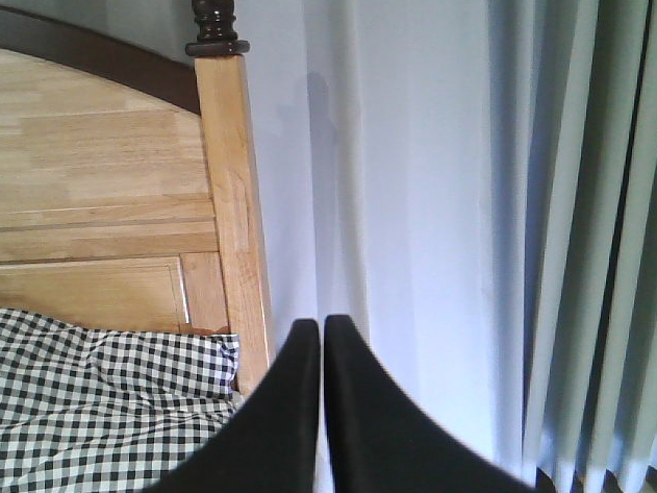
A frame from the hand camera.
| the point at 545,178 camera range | 981 mm |
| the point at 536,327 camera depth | 1069 mm |
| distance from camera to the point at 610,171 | 958 mm |
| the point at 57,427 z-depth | 707 mm |
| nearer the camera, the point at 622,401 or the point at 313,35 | the point at 313,35 |
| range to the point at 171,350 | 844 mm |
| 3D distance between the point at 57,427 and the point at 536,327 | 868 mm |
